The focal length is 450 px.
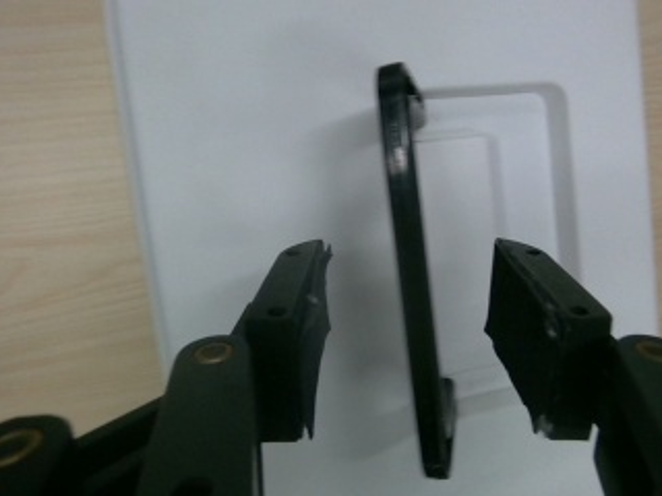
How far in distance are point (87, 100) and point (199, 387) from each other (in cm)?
25.4

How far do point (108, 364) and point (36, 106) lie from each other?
15.3 cm

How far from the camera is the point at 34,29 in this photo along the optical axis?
0.257 m

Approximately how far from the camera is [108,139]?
0.877ft

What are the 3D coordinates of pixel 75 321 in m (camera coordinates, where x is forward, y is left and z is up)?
(0.276, 0.150, -0.043)

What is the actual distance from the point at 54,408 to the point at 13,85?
0.186 meters

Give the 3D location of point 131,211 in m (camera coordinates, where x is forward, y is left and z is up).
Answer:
(0.273, 0.116, 0.021)

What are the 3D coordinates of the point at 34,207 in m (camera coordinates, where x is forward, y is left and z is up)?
(0.267, 0.167, 0.023)

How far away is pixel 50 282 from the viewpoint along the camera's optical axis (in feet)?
0.893

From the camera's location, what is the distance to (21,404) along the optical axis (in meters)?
0.277

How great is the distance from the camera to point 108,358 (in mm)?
280

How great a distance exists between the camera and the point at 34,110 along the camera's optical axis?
261 mm

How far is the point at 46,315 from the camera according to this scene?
27.4cm

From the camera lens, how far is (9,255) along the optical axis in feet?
0.879

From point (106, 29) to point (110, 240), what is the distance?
11.9 centimetres

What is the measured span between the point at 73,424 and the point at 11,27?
228 millimetres

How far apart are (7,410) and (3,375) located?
0.070 feet

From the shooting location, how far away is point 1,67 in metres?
0.257
